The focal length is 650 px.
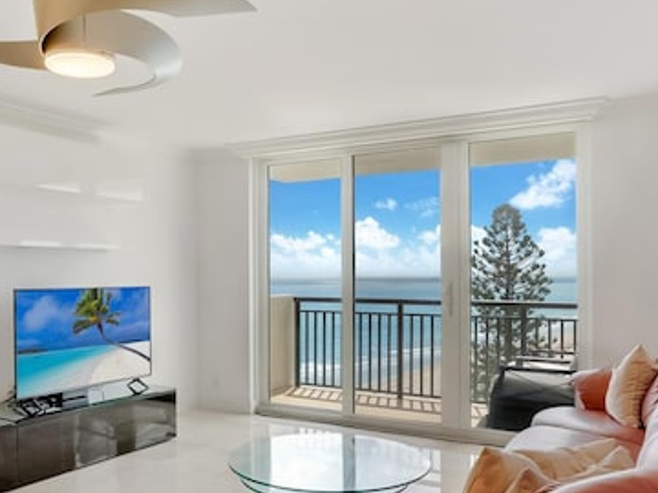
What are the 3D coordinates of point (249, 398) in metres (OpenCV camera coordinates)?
(-0.73, 1.39, 5.84)

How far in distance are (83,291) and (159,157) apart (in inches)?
67.6

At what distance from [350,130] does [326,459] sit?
2.97 m

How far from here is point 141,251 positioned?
17.9ft

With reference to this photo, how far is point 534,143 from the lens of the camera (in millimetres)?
5031

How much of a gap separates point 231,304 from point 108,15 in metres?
3.94

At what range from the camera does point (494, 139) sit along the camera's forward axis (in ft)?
16.7

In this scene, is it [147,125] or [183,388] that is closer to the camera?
[147,125]

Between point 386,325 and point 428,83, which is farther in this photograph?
point 386,325

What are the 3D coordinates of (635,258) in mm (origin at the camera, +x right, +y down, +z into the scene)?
(1998, 85, 4587)

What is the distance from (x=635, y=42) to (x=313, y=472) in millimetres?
2629

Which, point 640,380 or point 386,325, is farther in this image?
point 386,325

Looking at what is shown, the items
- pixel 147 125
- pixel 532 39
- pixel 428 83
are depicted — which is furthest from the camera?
pixel 147 125

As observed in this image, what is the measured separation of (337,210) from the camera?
18.7 ft

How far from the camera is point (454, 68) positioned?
3760 mm

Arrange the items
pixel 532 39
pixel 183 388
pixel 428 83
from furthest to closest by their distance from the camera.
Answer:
1. pixel 183 388
2. pixel 428 83
3. pixel 532 39

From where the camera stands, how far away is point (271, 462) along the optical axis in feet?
9.96

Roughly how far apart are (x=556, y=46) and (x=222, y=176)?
3345mm

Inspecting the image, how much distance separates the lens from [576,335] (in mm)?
4827

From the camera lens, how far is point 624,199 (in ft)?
15.2

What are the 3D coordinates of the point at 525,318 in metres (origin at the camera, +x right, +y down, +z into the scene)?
(1.43, 0.54, 5.01)

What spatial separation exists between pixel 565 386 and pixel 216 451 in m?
2.49

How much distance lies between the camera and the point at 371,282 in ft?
18.3
